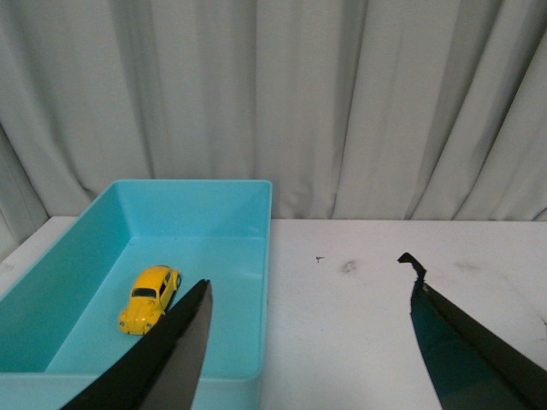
Q1. Quick one: lateral offset from the jaws to the yellow beetle toy?
A1. 0.149m to the left.

Q2. How far must I push the gripper forward so the fingertips line up with the yellow beetle toy?
A2. ~0.206m.

Q3. wrist cam: the yellow beetle toy above or below the jaws' center line, how far
A3. 0.210m down.

